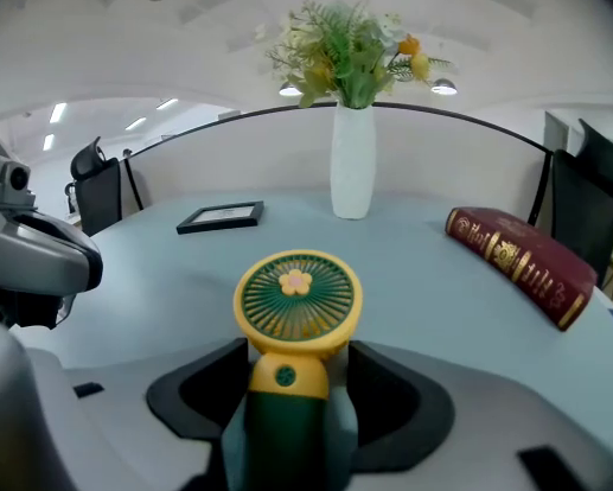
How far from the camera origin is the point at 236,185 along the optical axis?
2.006ft

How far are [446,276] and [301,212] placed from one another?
261mm

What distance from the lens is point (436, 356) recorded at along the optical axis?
0.097 meters

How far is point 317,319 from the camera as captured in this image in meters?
0.087

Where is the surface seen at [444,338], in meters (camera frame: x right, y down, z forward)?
(0.107, 0.070, 0.108)

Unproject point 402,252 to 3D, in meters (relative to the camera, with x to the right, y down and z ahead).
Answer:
(0.124, 0.007, 0.216)

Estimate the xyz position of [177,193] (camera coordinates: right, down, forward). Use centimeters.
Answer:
(-58.4, -24.3, 68.8)

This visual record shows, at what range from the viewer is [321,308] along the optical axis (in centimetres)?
9.2

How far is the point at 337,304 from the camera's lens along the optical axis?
9.4 cm

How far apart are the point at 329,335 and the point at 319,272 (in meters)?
0.040

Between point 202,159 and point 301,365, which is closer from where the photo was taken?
point 301,365

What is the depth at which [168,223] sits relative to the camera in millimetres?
347

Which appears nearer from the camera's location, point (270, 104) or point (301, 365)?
point (301, 365)

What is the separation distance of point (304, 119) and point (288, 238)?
41.5 centimetres

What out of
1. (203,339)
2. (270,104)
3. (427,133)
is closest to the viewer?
(203,339)

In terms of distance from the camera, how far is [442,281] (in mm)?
164

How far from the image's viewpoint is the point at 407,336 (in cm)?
11.5

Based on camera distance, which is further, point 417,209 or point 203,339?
point 417,209

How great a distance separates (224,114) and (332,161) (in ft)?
18.103

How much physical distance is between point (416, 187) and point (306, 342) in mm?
574

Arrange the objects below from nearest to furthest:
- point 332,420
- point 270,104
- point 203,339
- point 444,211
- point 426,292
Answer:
1. point 332,420
2. point 203,339
3. point 426,292
4. point 444,211
5. point 270,104

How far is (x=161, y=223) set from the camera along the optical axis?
1.160 ft

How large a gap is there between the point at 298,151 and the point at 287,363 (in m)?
0.557
